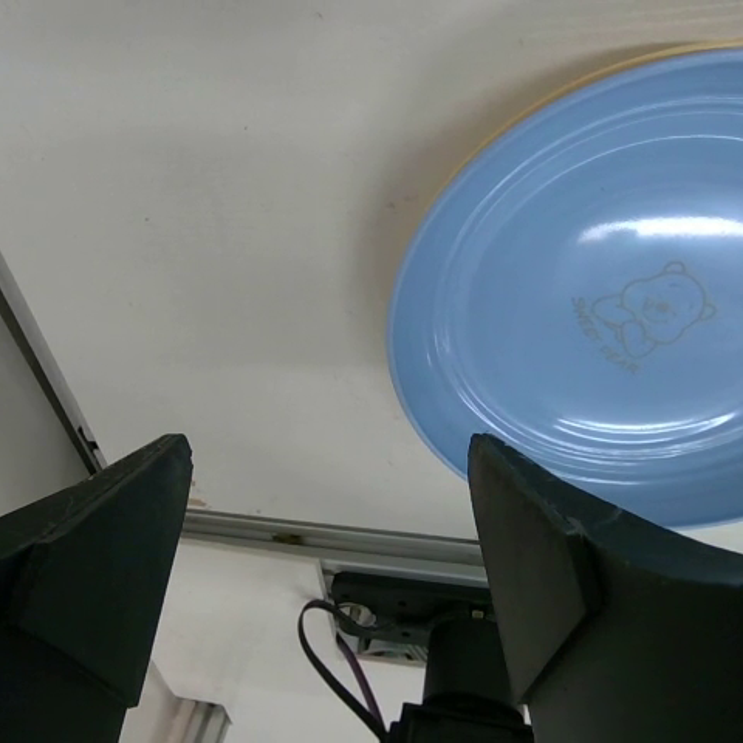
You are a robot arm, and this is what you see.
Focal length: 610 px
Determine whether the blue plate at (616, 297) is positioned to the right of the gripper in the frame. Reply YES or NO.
YES

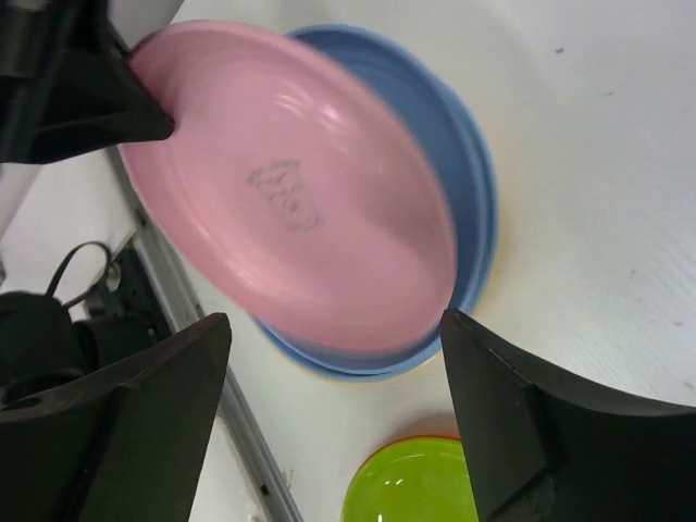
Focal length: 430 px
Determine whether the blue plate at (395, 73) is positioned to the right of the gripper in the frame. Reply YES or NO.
YES

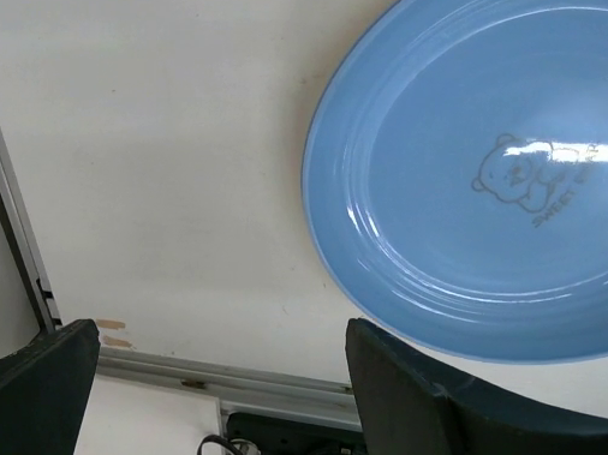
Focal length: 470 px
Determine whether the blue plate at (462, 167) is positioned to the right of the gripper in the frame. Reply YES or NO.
YES

